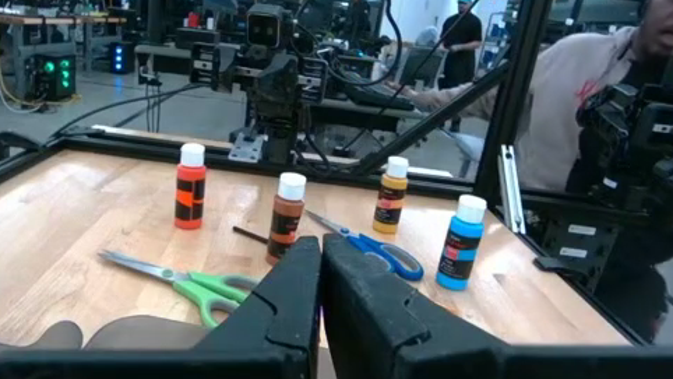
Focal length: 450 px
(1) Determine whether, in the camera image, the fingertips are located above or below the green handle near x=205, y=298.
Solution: above
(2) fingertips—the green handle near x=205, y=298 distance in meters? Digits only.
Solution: 0.310
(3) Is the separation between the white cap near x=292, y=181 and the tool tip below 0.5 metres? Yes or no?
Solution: yes
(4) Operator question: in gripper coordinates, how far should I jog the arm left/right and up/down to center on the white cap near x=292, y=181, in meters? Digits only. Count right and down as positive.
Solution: (0.005, 0.113)
